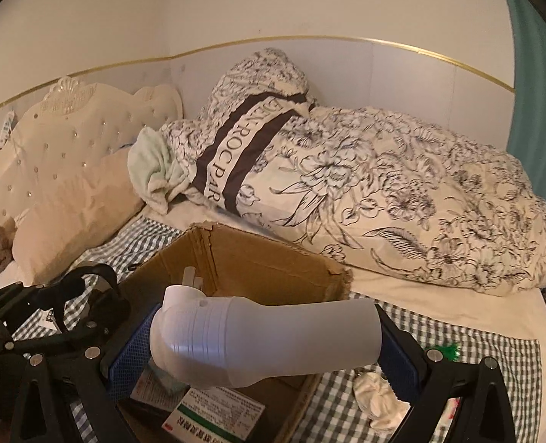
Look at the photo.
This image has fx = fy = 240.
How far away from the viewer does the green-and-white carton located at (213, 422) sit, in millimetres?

Approximately 150 millimetres.

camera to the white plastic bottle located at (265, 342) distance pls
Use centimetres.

Depth: 8.4 centimetres.

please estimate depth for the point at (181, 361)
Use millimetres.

Its depth is about 78 millimetres.

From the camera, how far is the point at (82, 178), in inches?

Its depth is about 21.8 inches.

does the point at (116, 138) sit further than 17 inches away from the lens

yes

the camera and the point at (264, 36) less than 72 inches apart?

yes

